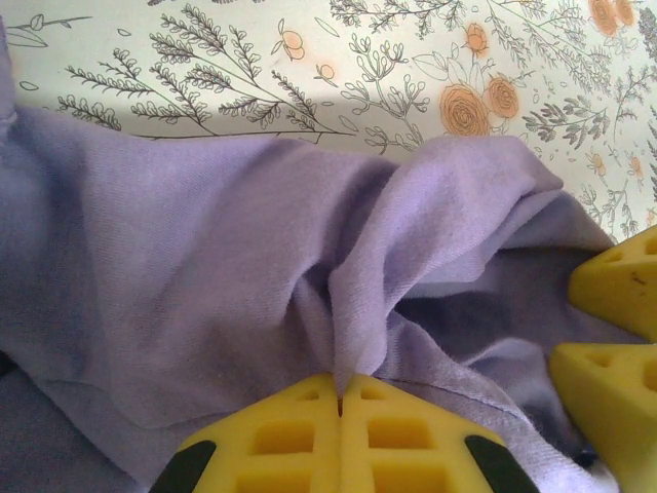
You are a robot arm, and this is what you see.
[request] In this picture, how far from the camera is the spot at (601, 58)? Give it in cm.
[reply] Around 31.7 cm.
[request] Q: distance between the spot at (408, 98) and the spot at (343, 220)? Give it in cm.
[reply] I get 13.2 cm.
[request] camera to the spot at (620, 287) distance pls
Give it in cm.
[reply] I'd estimate 12.9 cm.
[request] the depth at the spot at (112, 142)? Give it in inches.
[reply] 4.1 in or so.
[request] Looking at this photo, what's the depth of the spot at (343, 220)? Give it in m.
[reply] About 0.102 m.
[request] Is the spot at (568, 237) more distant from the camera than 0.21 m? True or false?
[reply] False.
